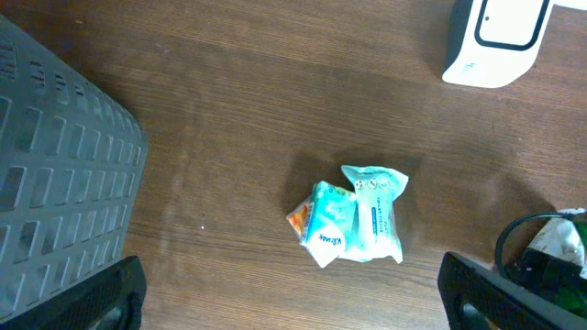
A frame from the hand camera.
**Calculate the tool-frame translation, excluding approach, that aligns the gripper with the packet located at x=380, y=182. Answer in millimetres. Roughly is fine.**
102 to the right, 101 down

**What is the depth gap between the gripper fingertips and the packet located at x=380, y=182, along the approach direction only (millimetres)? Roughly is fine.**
236

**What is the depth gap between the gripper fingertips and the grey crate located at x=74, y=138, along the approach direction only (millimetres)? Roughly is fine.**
143

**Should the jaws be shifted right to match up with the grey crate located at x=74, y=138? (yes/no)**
No.

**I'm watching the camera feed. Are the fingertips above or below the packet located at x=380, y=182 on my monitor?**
Below.

